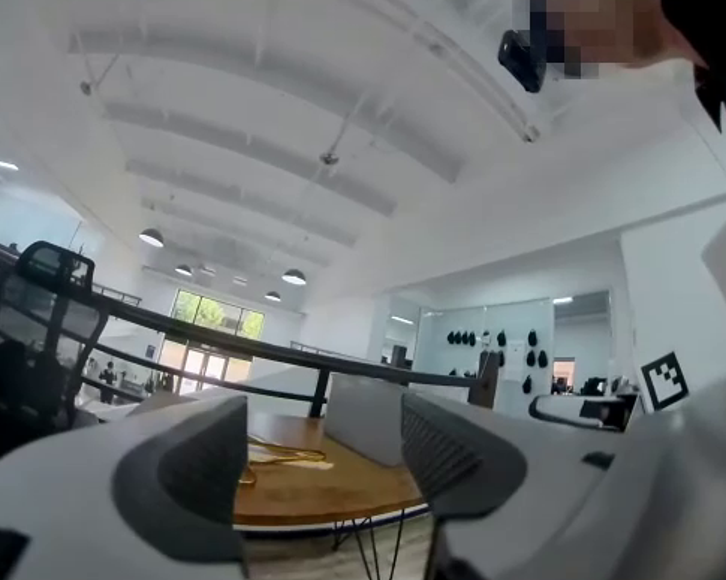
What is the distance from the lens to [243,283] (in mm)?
6164

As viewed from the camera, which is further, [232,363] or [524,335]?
[232,363]

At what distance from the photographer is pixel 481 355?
2.100 metres

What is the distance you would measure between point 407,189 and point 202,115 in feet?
11.361

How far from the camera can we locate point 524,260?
85.54 inches

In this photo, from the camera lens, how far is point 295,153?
3.143 metres

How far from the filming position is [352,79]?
6.253 feet

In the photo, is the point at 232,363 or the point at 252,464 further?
the point at 232,363

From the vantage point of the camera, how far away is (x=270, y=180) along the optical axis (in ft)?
12.193

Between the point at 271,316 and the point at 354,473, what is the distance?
663.8 cm

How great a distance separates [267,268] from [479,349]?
5.881m

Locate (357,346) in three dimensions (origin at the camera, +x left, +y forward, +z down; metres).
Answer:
(0.106, 4.478, 1.132)

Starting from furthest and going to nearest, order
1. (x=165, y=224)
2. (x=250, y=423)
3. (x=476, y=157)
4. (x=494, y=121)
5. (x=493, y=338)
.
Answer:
(x=165, y=224) → (x=493, y=338) → (x=476, y=157) → (x=494, y=121) → (x=250, y=423)

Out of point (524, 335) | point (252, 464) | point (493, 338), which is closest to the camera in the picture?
point (252, 464)

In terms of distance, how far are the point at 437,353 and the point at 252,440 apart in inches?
189.78

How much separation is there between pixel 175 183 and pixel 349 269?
4296 millimetres

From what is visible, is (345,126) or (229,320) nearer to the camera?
(345,126)

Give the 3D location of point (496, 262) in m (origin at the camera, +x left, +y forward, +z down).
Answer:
(-1.426, 2.285, -0.289)

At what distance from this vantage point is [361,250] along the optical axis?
4.932 metres

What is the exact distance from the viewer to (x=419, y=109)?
7.121 feet

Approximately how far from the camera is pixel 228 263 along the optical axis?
5.900 m

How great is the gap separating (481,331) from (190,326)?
458.1 centimetres

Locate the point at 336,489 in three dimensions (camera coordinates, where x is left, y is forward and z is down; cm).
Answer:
(4.6, 42.5, 46.8)
